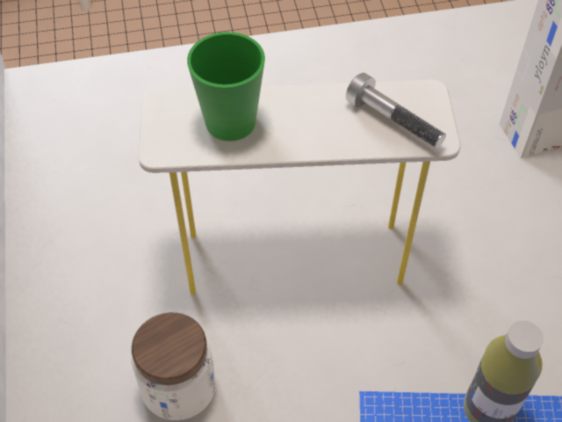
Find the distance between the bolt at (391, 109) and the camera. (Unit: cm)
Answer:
Looks like 74.9cm.
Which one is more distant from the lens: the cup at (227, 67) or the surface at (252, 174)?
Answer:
The surface at (252, 174) is the more distant one.
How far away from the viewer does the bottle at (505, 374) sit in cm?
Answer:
The bottle at (505, 374) sits about 74.6cm away.
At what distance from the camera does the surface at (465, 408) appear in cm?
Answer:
About 84.4cm from the camera.
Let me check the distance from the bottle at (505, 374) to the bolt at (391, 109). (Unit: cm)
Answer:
Around 25.6cm.
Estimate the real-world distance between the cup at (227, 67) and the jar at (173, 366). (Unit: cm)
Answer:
Estimated: 27.7cm.
